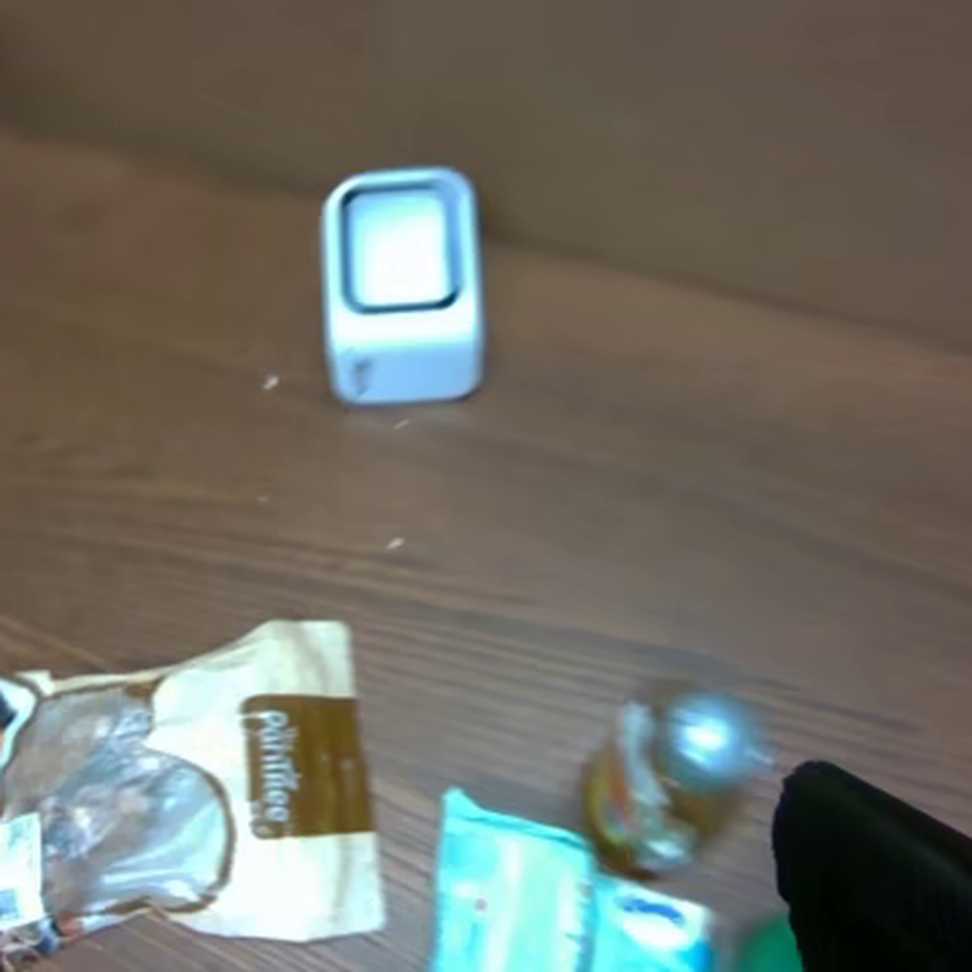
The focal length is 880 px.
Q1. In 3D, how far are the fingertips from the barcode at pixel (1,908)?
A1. 15.5 inches.

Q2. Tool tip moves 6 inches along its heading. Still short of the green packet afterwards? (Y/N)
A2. Y.

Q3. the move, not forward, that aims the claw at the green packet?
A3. Right by 3.1 inches, down by 10.5 inches.

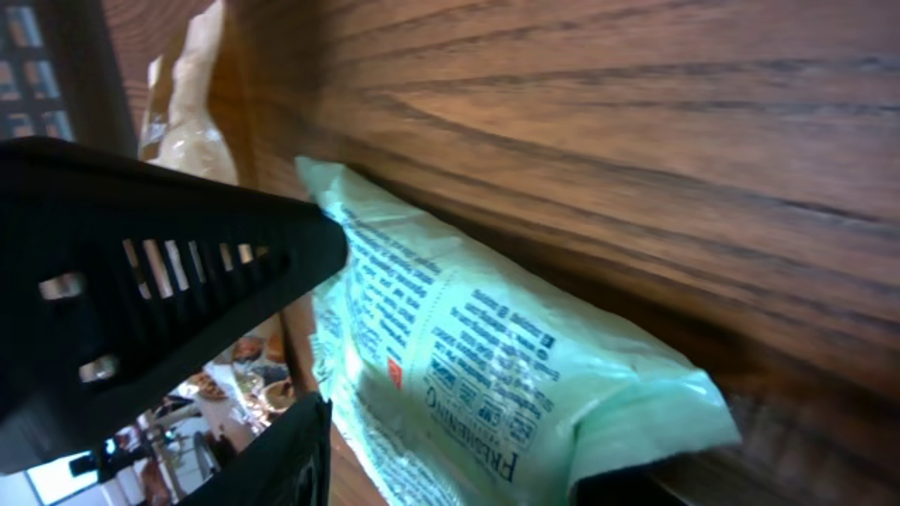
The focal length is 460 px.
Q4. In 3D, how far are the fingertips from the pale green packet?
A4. 0.8 inches.

